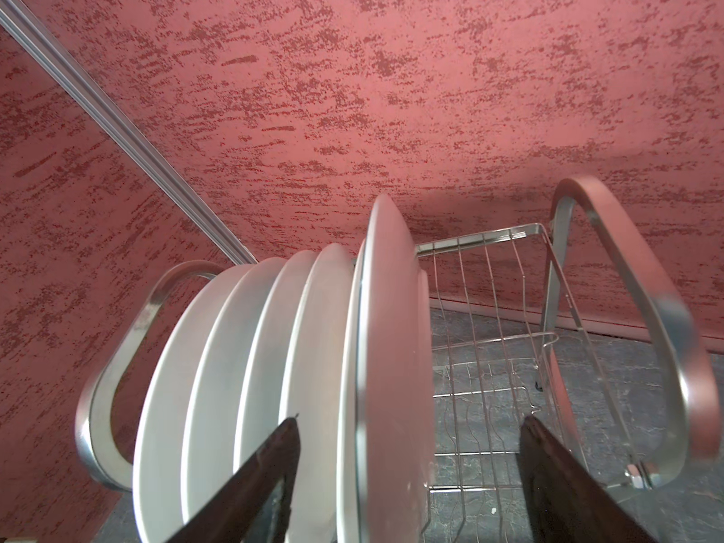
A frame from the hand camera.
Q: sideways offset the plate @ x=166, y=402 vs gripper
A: For the plate @ x=166, y=402: 10.6 cm to the left.
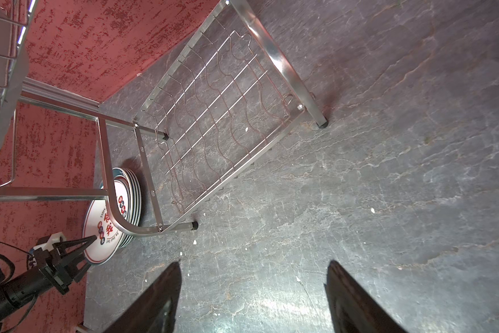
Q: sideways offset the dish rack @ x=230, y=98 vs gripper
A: For the dish rack @ x=230, y=98: 4.5 cm to the left.
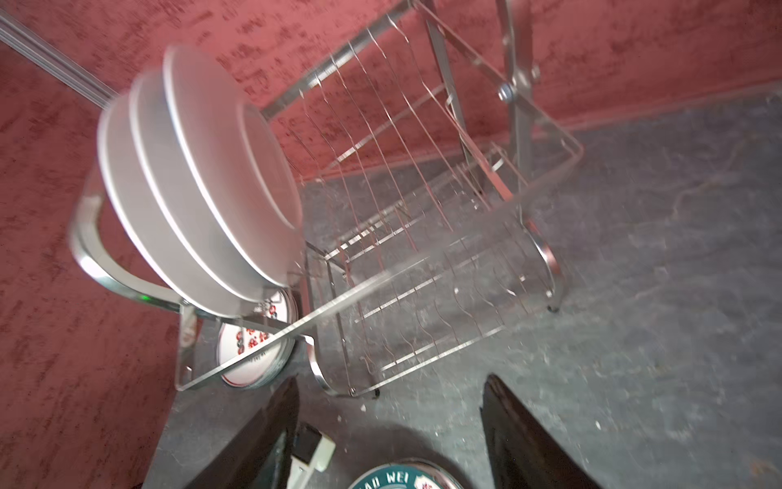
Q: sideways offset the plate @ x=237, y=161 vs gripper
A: For the plate @ x=237, y=161: 9.8 cm to the left.
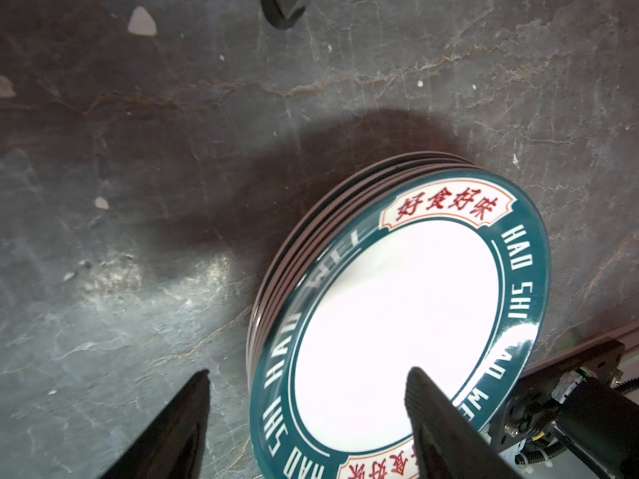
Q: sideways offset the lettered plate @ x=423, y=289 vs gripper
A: For the lettered plate @ x=423, y=289: 6.5 cm to the right.
